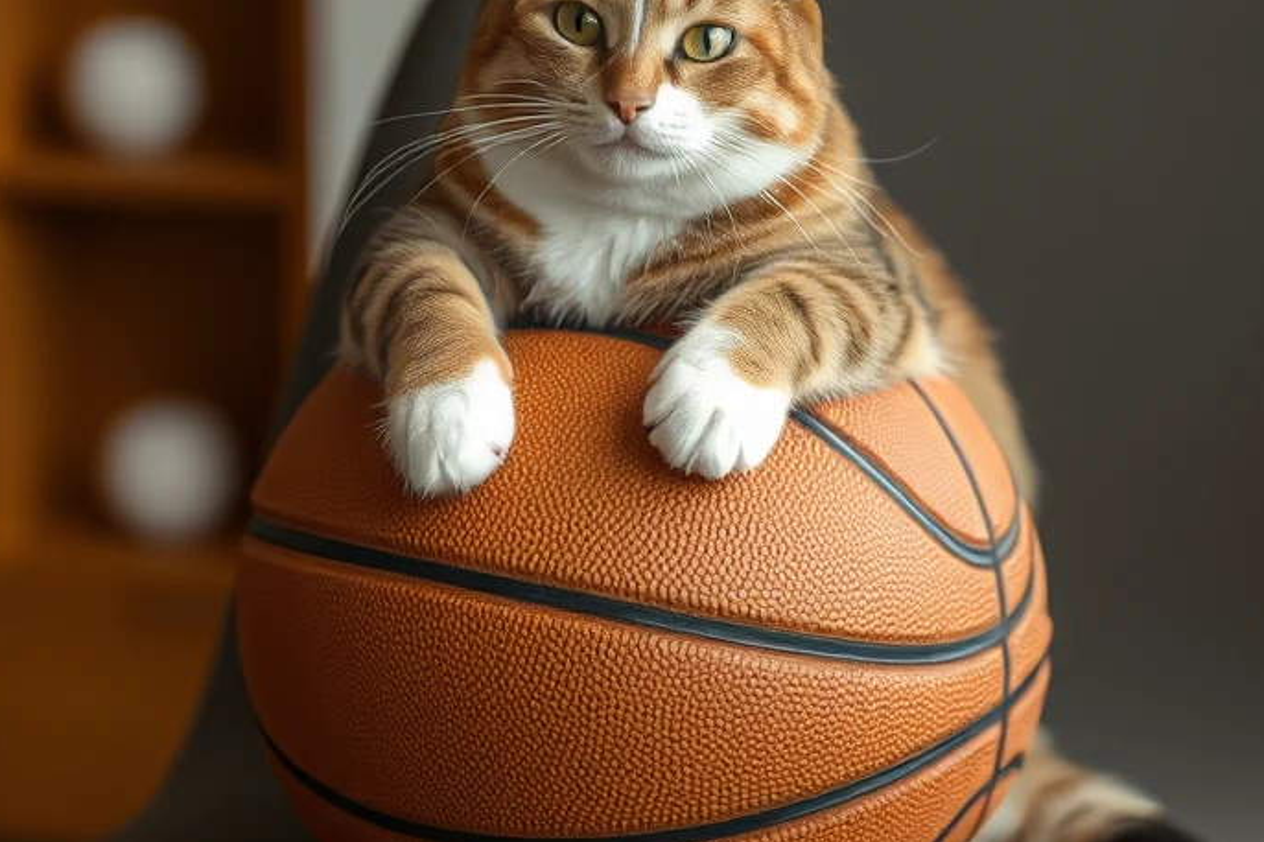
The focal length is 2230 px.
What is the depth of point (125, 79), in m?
2.266
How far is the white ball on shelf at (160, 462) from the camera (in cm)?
227.0
